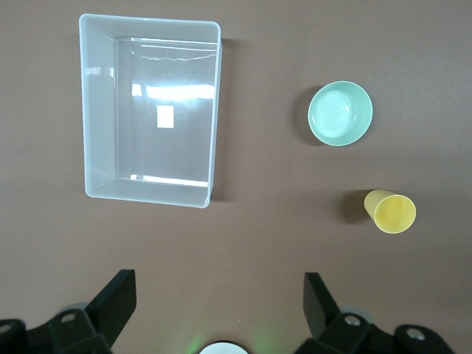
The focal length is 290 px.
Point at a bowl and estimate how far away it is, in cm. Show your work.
Position in the image: (340, 110)
Endpoints: (307, 113), (372, 113)
Size in pixels = 372 - 307 = 65 px
Real size ≈ 12.1 cm
Distance = focal length × real size / size in pixels = 290 × 12.1 / 65 = 54.0 cm
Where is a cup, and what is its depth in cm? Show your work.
Position in the image: (392, 210)
Endpoints: (383, 230), (394, 193)
Size in pixels = √((394 - 383)² + (230 - 193)²) = 39 px
Real size ≈ 7.7 cm
Distance = focal length × real size / size in pixels = 290 × 7.7 / 39 = 57.3 cm
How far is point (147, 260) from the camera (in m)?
0.67
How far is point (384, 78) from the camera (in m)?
0.56
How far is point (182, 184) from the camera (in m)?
0.63
